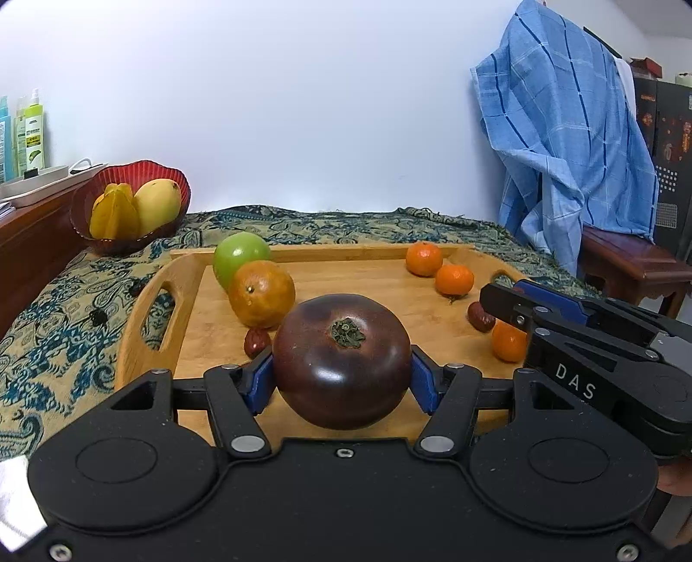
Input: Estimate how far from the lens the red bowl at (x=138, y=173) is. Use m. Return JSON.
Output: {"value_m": 0.506}
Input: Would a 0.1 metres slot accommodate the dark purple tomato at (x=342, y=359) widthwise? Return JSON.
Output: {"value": true}
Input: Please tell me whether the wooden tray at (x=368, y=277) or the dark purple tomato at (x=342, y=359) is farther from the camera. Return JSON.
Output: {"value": "wooden tray"}
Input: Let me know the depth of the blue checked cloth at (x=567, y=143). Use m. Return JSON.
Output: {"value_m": 0.600}
